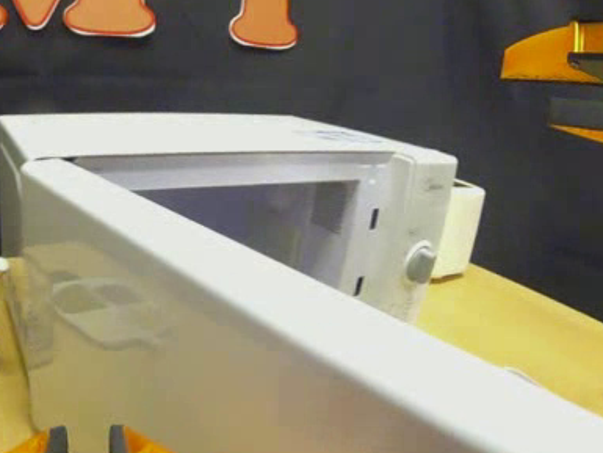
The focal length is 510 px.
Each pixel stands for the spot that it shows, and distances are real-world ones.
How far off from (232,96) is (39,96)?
1.159ft

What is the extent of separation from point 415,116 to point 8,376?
1115mm

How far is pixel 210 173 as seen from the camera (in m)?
0.368

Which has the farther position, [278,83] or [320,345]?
[278,83]

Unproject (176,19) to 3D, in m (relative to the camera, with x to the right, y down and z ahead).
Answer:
(-0.183, -0.396, 0.765)

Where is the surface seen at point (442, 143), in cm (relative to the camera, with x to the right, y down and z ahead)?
(39.7, -23.9, 131.4)

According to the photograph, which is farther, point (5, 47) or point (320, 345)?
point (5, 47)

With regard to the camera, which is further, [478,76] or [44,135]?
[478,76]

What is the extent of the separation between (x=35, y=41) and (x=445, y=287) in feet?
2.487

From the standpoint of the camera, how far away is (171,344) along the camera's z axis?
178mm

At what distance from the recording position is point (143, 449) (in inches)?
4.79

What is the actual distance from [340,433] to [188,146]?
0.297m

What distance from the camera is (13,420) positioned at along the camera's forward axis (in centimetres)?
35.5

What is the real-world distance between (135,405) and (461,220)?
2.166 ft

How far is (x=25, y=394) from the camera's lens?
393mm

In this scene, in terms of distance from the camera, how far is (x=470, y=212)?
773mm

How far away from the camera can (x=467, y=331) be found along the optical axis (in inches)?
24.84

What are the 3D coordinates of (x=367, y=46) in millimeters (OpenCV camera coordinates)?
(180, -443, 1075)

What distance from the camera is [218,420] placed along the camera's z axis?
16.0 centimetres

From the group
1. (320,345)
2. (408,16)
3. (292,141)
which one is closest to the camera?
(320,345)

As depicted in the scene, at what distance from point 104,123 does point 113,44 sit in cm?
32.8

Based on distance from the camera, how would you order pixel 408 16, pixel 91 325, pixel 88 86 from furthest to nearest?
pixel 408 16
pixel 88 86
pixel 91 325

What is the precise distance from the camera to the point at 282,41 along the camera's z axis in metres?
0.926
